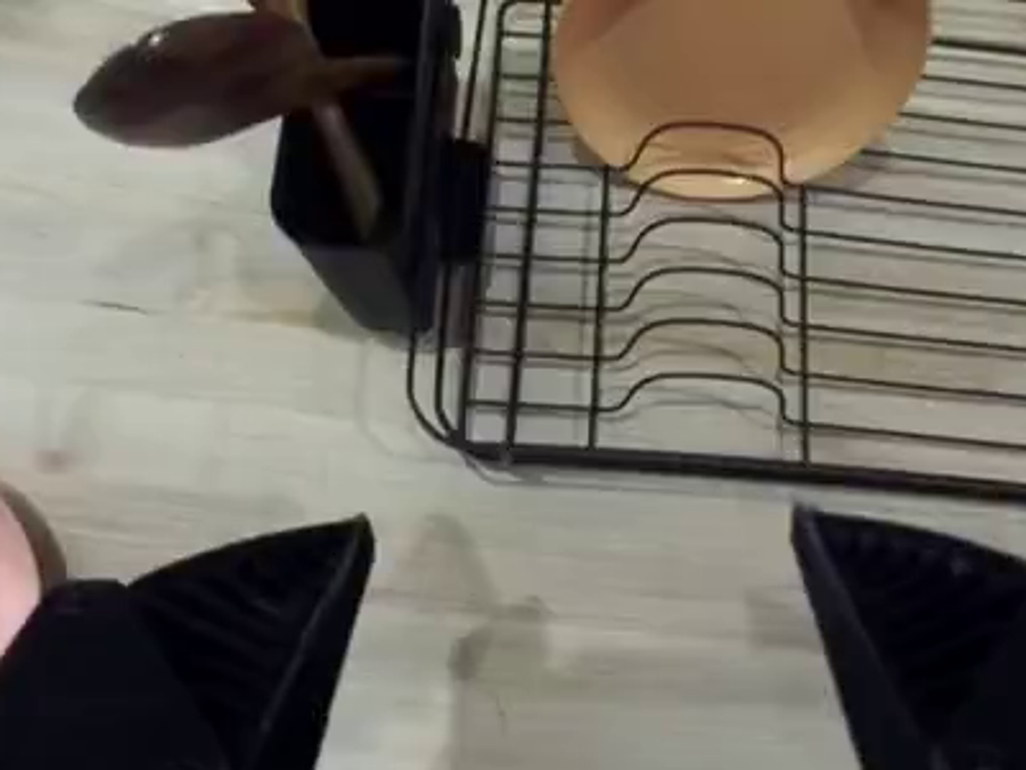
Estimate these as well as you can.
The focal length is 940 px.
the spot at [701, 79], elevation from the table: 2.3 inches
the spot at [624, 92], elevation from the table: 1.9 inches
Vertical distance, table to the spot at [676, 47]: 2.8 inches
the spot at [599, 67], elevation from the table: 2.4 inches
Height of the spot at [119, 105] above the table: 8.8 inches
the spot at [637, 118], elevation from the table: 1.5 inches
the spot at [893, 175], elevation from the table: 0.0 inches
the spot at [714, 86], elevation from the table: 2.2 inches
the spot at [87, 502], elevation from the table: 0.0 inches
